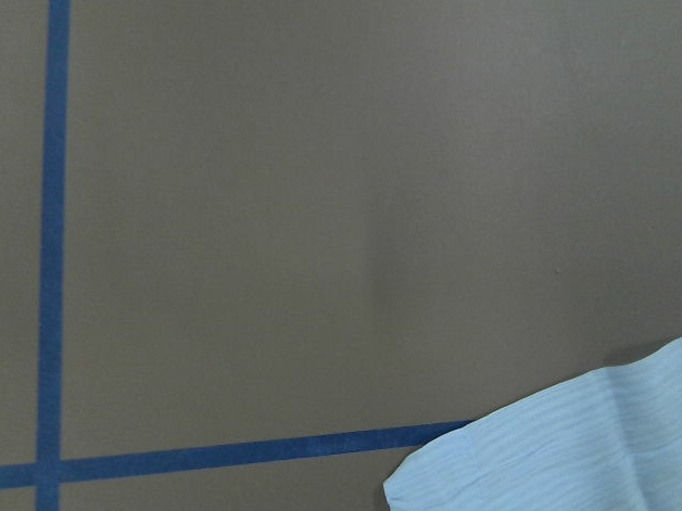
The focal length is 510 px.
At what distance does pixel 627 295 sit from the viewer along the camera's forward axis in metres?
0.285

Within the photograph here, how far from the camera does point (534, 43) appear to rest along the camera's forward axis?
294mm

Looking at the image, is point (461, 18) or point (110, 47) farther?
point (461, 18)

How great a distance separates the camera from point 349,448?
24.8cm

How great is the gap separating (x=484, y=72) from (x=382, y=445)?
210 mm

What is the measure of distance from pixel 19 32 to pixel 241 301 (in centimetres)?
16.9

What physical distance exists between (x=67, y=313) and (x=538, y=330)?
0.774 ft

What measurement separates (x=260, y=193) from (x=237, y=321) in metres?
0.065

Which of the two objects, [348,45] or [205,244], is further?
[348,45]

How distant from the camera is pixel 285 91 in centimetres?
26.3

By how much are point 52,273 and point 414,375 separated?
0.180 m

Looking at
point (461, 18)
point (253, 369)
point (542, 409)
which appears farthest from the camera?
point (461, 18)

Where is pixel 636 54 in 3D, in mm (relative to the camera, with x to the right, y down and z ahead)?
(180, -123, 306)

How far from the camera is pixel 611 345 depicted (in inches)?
11.02

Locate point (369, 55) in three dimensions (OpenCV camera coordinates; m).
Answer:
(0.016, -0.108, 0.274)

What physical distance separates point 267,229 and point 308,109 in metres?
0.068

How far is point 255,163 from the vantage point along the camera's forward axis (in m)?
0.256

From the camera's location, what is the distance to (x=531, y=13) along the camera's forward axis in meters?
0.296

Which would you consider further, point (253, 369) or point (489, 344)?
point (489, 344)

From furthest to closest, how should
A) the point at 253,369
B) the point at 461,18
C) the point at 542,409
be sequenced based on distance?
the point at 461,18 > the point at 542,409 > the point at 253,369

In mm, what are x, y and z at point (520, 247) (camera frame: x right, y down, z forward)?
(99, -4, 277)

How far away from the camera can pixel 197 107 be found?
0.254 m

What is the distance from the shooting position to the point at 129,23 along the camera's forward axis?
0.253m
